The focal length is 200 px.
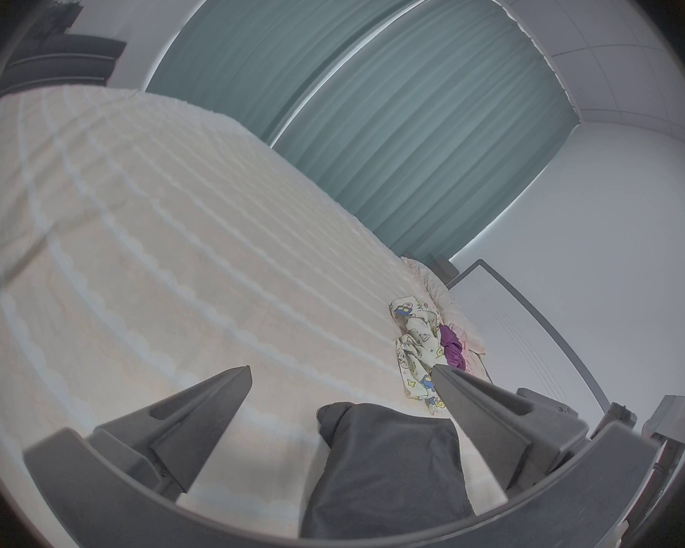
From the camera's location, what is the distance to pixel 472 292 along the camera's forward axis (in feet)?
4.07

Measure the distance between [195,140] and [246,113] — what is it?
112.9 cm

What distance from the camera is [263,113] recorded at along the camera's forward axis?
1.13 metres

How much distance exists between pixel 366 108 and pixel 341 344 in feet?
4.98

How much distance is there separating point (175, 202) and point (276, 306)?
0.23 m

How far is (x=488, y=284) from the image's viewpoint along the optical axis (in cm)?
117.0

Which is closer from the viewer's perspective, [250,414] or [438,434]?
[250,414]

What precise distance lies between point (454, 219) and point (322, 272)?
1547 mm

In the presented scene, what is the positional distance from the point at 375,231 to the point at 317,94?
1.13 meters

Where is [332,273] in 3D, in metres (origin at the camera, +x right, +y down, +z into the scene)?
(-0.024, -0.002, 0.455)

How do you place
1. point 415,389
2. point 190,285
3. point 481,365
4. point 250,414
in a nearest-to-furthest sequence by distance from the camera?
point 250,414 < point 190,285 < point 415,389 < point 481,365

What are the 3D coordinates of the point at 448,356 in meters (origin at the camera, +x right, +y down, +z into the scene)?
(0.275, 0.212, 0.450)

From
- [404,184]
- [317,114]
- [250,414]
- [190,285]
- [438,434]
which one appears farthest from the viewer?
[404,184]

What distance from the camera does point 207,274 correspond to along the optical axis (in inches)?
8.32

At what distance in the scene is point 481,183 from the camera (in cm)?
133.9

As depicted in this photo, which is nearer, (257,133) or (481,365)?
(481,365)

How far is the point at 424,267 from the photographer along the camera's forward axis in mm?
1278

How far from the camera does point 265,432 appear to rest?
142 millimetres

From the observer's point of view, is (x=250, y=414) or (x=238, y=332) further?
(x=238, y=332)

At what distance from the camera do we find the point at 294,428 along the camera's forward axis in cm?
16.3

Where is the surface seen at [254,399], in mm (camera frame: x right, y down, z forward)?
(-83, 120, 158)

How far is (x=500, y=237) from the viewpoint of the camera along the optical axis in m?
1.32

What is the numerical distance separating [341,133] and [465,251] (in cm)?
140.3
